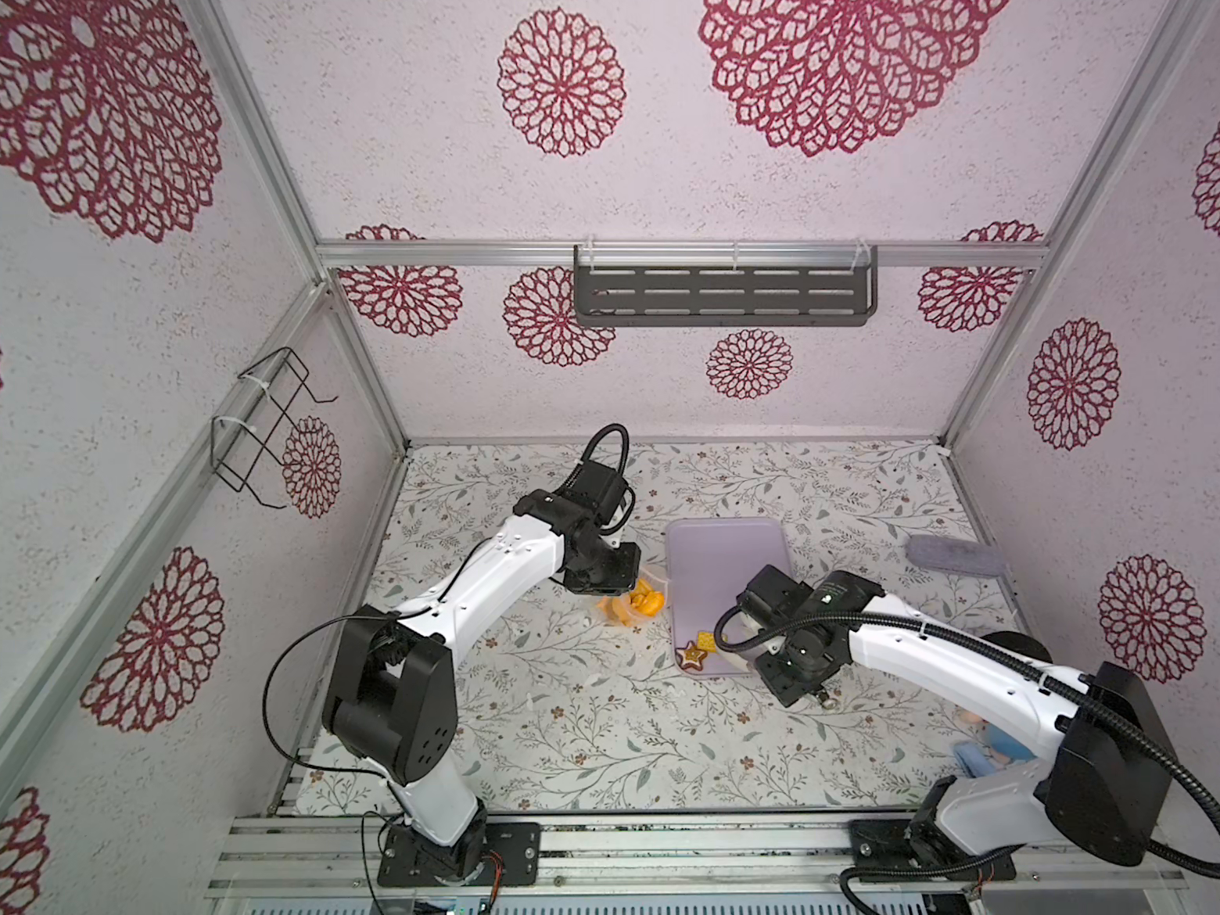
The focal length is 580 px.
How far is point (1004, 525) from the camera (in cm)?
112.1
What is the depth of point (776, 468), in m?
1.19
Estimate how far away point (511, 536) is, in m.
0.58
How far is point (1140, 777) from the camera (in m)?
0.42
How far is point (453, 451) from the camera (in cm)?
122.9
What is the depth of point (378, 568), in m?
1.05
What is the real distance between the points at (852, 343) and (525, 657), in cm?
82.1
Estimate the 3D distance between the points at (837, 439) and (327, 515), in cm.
101.1
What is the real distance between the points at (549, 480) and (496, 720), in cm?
47.6
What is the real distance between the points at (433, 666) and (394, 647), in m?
0.08
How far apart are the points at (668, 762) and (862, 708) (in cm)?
30.7
